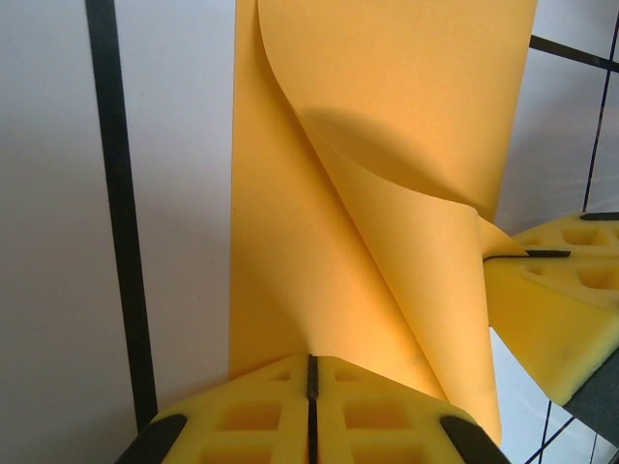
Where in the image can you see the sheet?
[387,174]

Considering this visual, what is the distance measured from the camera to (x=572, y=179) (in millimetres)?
166

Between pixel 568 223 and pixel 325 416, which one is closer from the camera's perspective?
pixel 325 416

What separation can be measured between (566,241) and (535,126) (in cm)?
4.5

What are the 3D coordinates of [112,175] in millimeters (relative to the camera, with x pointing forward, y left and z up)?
(62, 32, 10)

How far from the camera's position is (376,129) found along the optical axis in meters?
0.092

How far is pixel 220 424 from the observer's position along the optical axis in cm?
6.5

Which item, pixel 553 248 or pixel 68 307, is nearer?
pixel 68 307

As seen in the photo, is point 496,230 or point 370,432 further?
point 496,230

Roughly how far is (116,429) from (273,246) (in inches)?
1.78

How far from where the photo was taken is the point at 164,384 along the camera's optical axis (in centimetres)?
7.4

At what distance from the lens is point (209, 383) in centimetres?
8.0

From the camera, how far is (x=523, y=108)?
0.131 meters

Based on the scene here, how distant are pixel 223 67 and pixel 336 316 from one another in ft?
0.204

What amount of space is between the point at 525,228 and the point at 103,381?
0.491 feet

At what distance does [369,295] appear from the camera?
0.334 feet

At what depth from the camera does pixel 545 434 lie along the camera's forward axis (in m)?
0.212

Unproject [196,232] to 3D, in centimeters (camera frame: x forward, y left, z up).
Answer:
(7.2, 2.1, 0.0)
